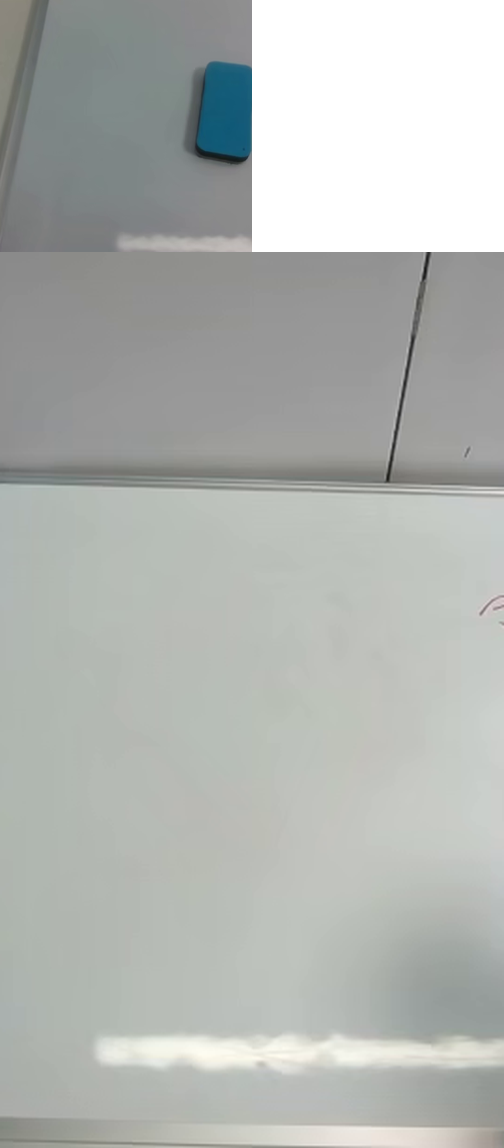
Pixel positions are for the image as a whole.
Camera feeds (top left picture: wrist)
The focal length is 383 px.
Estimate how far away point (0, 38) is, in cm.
46.4
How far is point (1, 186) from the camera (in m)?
0.40
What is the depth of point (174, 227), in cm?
36.8
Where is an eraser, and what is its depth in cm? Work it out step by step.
Position in the image: (225, 110)
Endpoints: (221, 160), (233, 63)
Size in pixels = sqrt((233 - 221)**2 + (160 - 63)**2) = 98 px
Real size ~ 10.7 cm
Distance from the camera = focal length * real size / size in pixels = 383 * 10.7 / 98 = 41.8 cm
